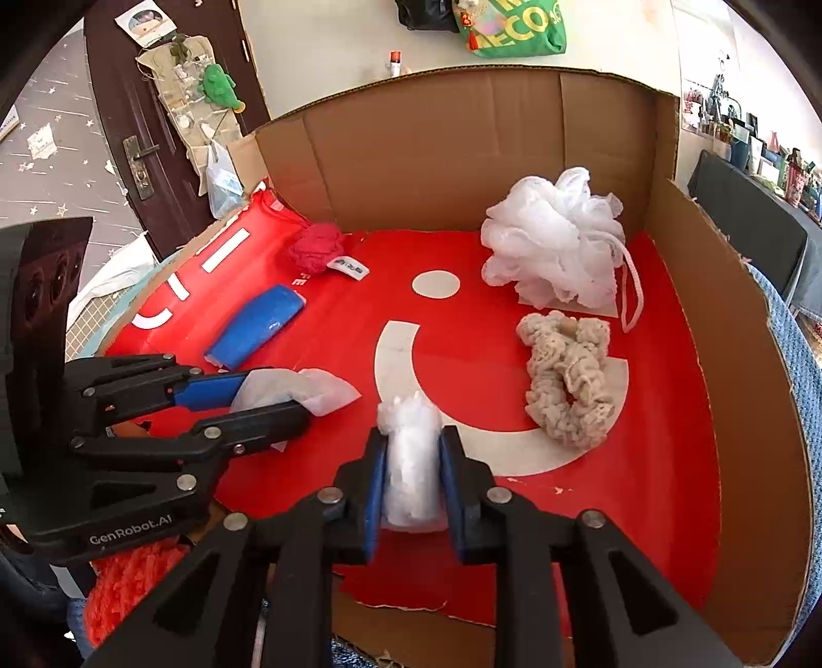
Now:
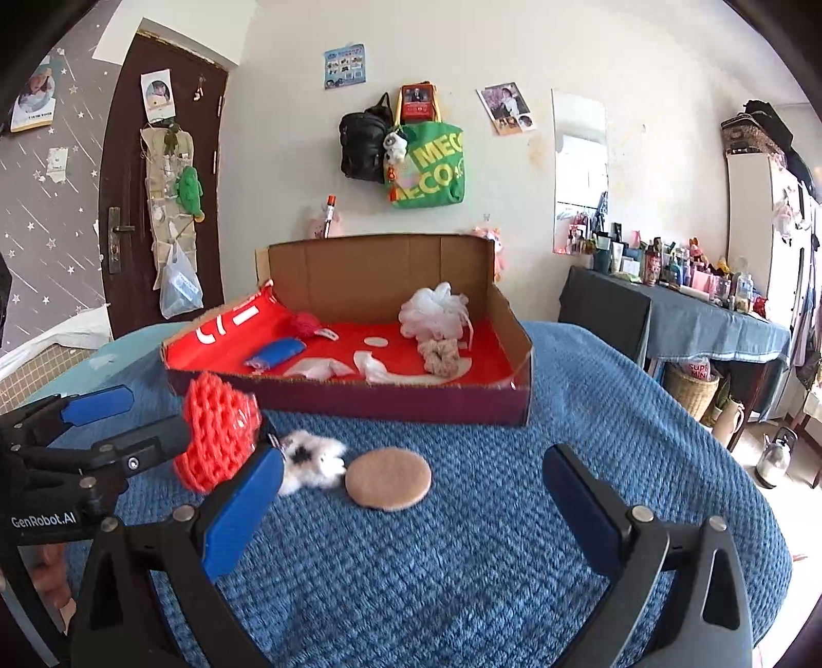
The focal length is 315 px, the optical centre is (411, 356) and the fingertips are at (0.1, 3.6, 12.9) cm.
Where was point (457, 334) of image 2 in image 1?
[606, 294]
